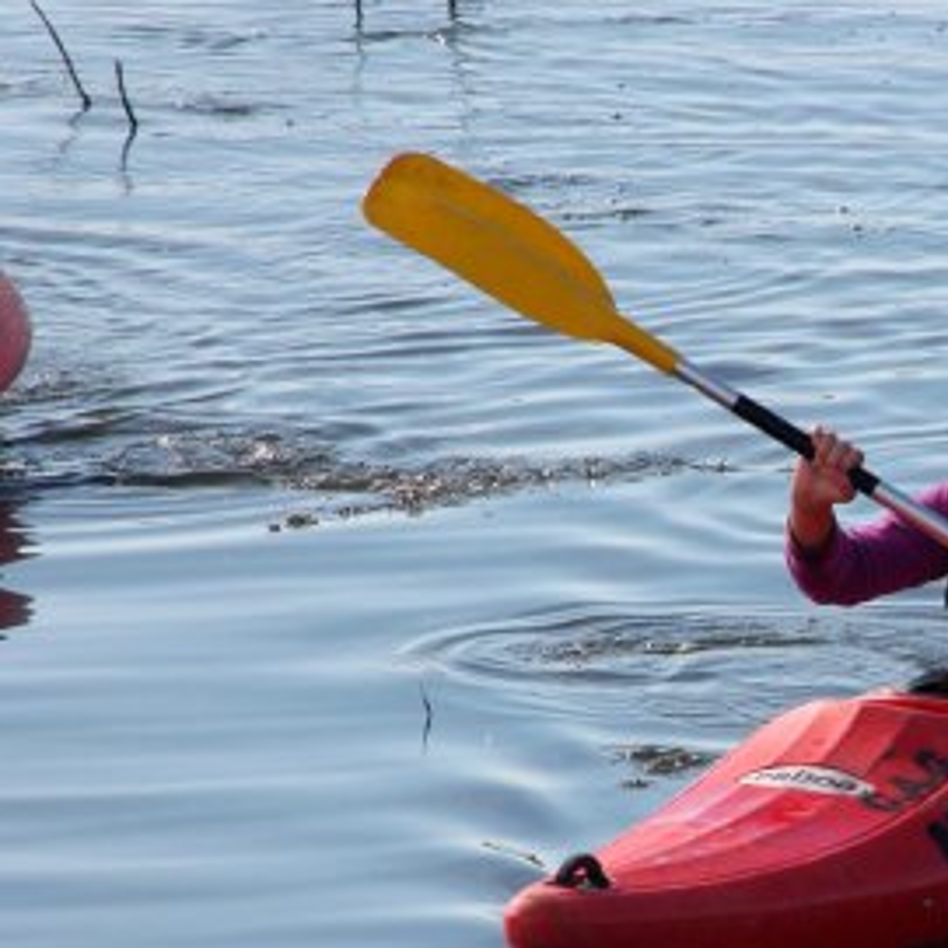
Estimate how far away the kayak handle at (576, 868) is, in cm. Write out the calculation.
Edge pixels: (549, 879), (610, 882)
Actual size ≈ 9.8 cm
Apparent size = √((610 − 549)² + (882 − 879)²) = 61 px
Focal length ≈ 7750 px
Depth = focal length × actual size ÷ apparent size = 7750 × 9.8 ÷ 61 = 1245.1 cm
